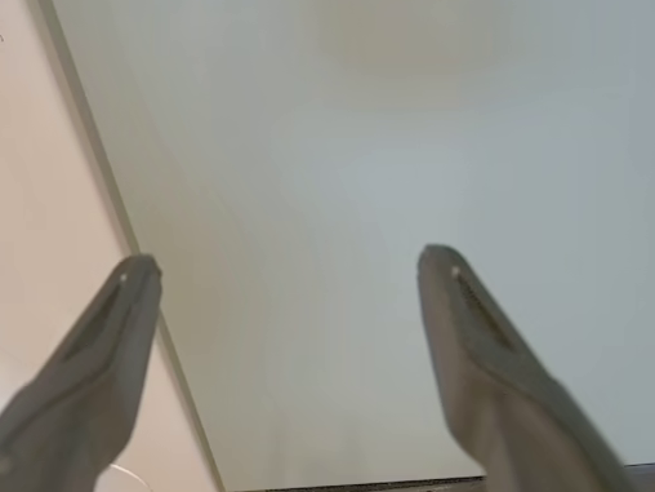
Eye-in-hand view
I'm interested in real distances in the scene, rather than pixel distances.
dist the spot at <89, 66> to the spot at <475, 186>?
Answer:
0.226m.
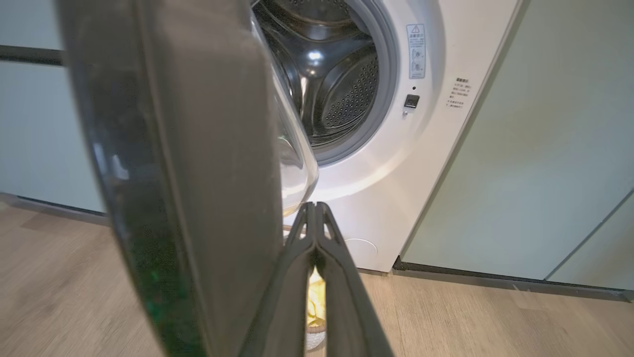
dist the spot at <465, 282> to the spot at <489, 246>?
Answer:
0.186m.
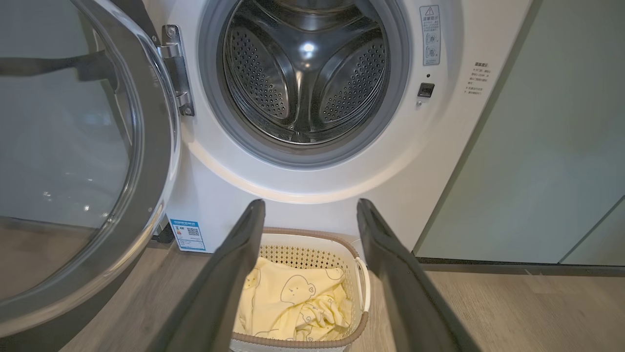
dist the spot at <468, 107> to the spot at <392, 160>?
Answer:
0.149m.
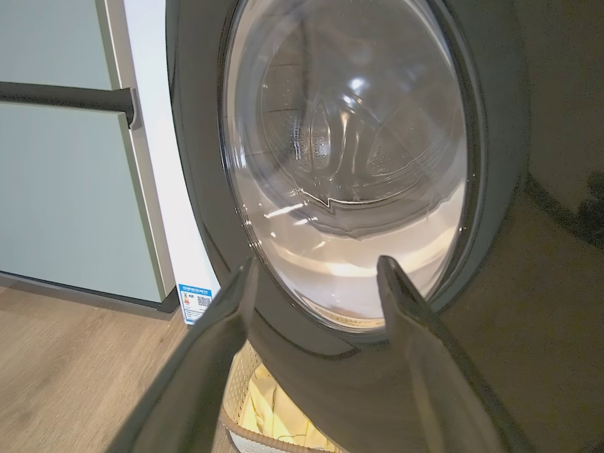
dist the spot at <55, 258> to the spot at <61, 278>?
Answer:
0.059m.
